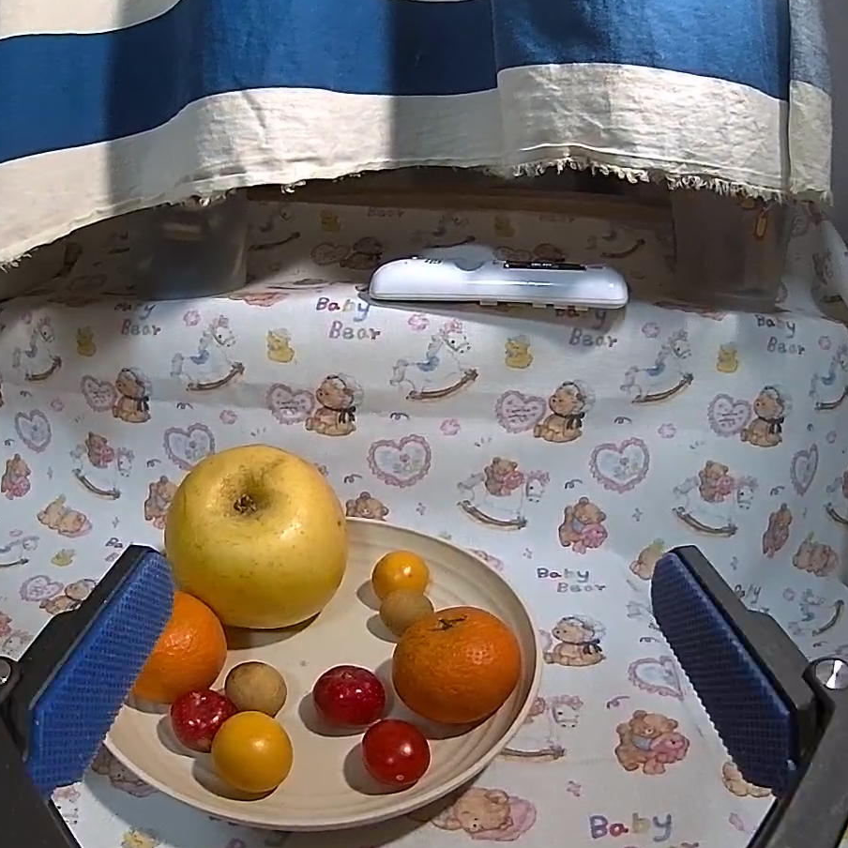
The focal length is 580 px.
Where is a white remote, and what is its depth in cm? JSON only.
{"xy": [501, 288], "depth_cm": 29.8}
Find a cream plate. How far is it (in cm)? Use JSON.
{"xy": [329, 788], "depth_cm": 16.6}
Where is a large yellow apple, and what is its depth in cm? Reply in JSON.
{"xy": [257, 536], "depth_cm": 22.4}
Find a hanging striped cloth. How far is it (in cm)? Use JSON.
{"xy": [265, 31], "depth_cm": 22.6}
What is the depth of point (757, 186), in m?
0.230
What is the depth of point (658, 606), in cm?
9.9
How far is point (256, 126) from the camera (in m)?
0.238
